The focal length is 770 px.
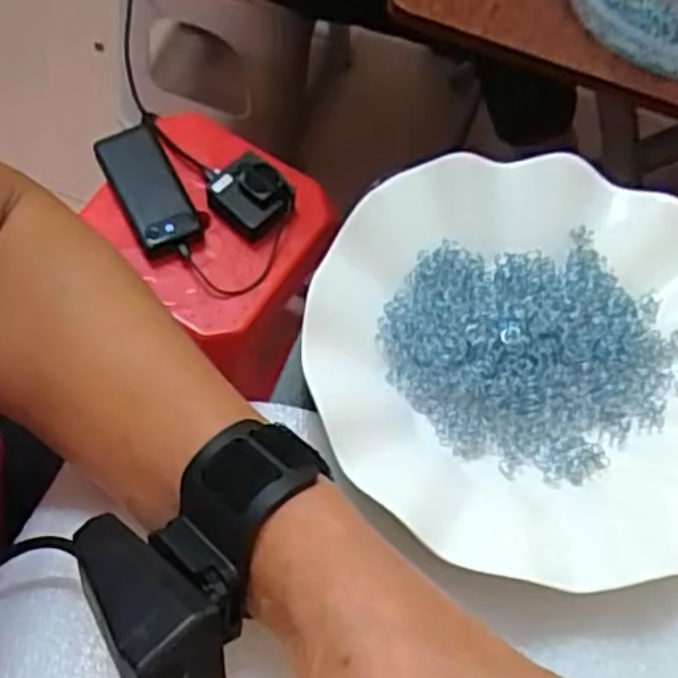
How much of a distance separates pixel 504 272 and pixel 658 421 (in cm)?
8.6

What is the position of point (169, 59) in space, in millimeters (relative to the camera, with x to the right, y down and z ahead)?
(-305, -474, 1439)

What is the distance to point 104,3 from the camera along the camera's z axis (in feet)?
4.407

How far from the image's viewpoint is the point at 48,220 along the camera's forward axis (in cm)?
32.3

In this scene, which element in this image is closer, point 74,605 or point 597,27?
point 74,605

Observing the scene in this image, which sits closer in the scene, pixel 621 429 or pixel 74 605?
pixel 74 605

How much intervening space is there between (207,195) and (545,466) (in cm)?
68.4

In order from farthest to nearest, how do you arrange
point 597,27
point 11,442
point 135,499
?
1. point 597,27
2. point 11,442
3. point 135,499

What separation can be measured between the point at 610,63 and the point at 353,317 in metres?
0.498

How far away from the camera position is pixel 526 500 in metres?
0.299

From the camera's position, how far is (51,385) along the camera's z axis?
0.287 metres

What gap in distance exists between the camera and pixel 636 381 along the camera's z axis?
327 mm

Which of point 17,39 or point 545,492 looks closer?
point 545,492

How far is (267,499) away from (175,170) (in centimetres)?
75.0

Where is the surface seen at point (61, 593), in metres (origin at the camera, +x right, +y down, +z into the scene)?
(-0.114, 0.104, 0.292)

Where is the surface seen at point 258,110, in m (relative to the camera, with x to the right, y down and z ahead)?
(-0.152, -0.390, 1.462)

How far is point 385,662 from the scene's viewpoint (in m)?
0.189

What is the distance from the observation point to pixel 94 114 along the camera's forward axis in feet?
4.841

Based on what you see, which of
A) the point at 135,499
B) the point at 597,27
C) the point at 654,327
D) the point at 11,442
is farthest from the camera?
the point at 597,27

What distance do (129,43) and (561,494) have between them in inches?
40.58

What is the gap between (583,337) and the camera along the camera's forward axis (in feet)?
1.065

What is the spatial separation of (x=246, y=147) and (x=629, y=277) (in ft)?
2.145

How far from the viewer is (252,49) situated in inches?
43.51
